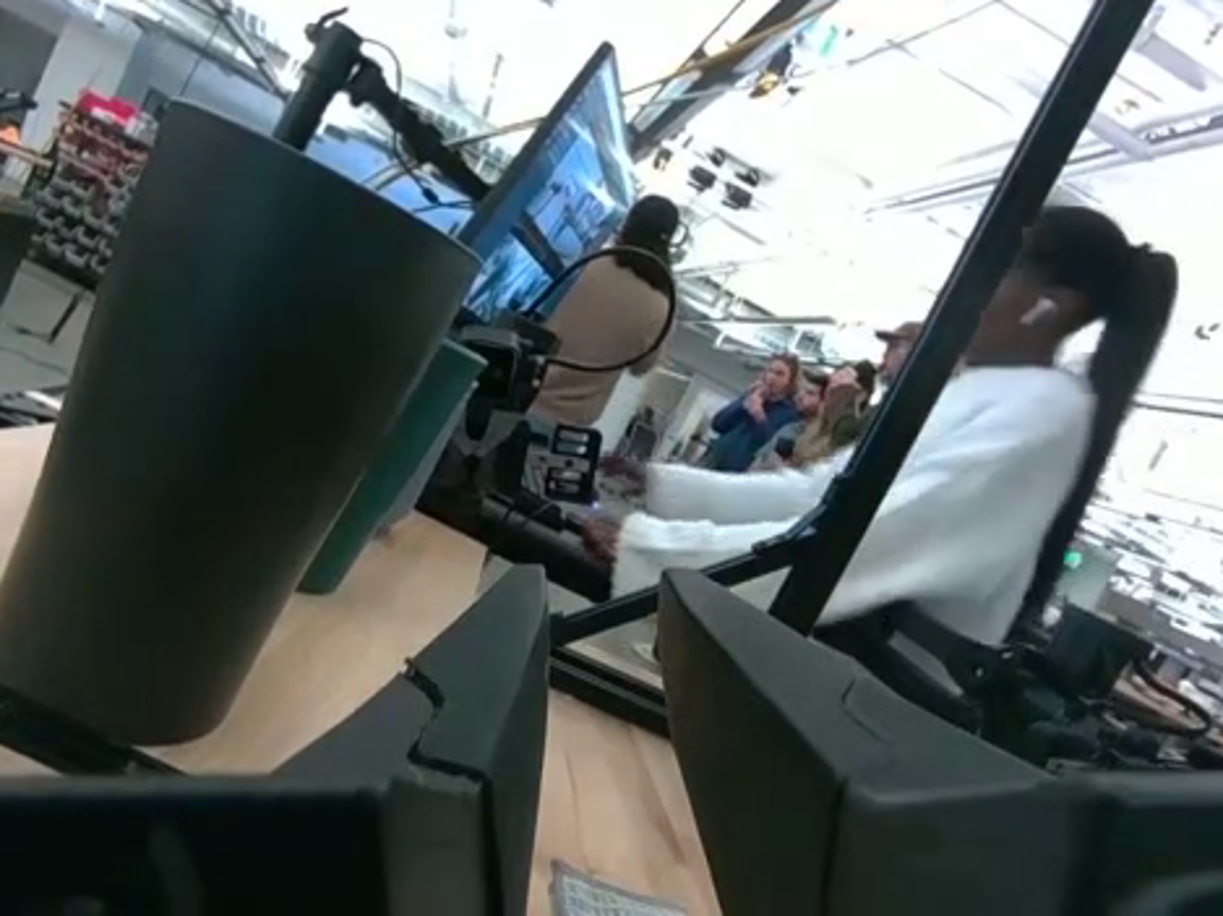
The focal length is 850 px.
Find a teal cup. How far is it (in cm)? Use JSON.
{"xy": [408, 455], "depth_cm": 36.5}
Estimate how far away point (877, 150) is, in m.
4.30
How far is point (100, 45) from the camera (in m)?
4.45
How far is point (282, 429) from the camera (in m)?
0.18
